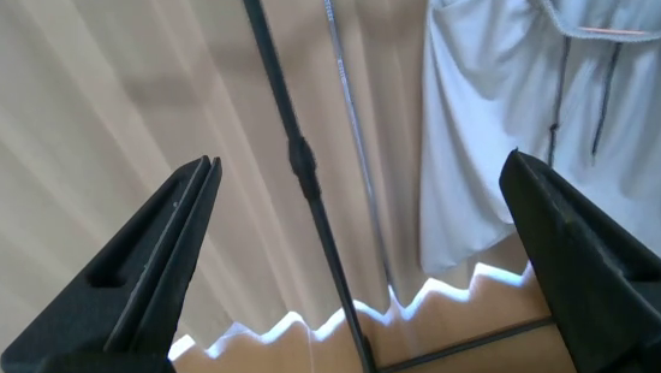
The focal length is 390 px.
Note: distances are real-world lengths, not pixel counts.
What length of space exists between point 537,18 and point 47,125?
812 mm

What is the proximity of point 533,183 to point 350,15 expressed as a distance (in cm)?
58.5

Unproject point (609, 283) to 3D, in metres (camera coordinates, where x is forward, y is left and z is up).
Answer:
(0.102, -0.073, -0.025)

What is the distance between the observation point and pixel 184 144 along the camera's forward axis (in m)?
0.788

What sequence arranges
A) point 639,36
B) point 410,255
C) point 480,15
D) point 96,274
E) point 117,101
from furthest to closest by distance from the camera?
point 410,255 → point 117,101 → point 480,15 → point 639,36 → point 96,274

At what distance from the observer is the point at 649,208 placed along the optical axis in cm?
51.0

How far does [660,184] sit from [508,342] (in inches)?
30.13

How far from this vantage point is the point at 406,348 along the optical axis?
1.157 m

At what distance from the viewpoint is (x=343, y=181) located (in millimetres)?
904

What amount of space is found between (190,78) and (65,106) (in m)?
0.238

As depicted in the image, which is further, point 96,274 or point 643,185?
point 643,185

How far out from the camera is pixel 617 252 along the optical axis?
0.109m

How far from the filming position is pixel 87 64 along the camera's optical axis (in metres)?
0.657

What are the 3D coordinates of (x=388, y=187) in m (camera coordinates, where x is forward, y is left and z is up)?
(0.915, -0.133, -0.001)

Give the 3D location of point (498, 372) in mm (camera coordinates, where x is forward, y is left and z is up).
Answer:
(1055, -448, -498)

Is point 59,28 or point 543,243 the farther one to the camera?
point 59,28

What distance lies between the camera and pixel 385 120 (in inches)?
31.76

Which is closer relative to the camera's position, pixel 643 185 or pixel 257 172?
pixel 643 185

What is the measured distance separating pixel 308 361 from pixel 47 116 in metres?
0.928

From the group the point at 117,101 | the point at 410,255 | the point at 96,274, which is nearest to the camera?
the point at 96,274

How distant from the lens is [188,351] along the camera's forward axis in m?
1.299

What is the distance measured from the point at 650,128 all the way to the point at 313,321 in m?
1.000

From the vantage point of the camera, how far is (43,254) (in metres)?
0.920
